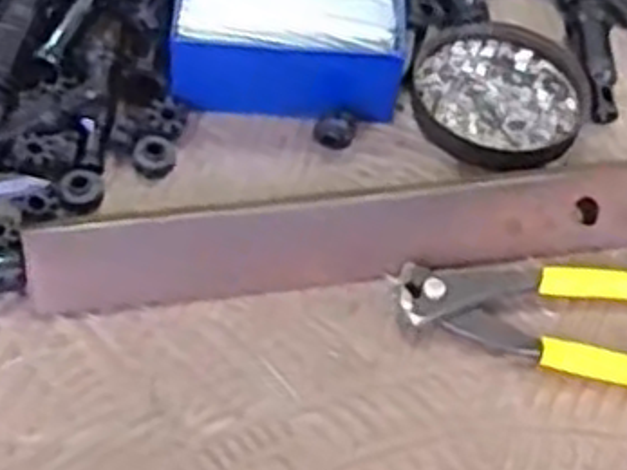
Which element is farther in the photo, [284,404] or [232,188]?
[232,188]

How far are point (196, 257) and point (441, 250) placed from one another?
10.8 centimetres

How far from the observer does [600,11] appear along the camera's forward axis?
23.81 inches

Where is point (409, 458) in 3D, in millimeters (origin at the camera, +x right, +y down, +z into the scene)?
(38, 88, 453)

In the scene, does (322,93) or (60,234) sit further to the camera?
(322,93)

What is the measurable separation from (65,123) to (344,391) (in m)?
0.18

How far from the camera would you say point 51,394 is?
459 millimetres

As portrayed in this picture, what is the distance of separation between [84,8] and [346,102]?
0.14 metres

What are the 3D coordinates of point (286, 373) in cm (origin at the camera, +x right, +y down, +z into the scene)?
(-1.1, 5.8, 47.6)

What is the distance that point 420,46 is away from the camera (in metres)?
0.58

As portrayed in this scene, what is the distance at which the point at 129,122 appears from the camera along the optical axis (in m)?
0.54

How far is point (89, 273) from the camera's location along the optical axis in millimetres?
484

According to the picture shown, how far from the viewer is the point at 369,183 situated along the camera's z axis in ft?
1.75

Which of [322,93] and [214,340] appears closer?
[214,340]

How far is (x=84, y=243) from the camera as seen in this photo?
48.2 cm

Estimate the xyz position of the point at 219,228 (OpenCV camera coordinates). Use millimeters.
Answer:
(-41, -3, 492)

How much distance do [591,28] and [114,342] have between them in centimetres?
29.6

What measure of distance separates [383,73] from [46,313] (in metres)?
0.19

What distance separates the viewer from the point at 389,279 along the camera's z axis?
0.50 meters

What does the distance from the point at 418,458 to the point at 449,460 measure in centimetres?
1.2

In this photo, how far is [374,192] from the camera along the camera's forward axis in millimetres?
515
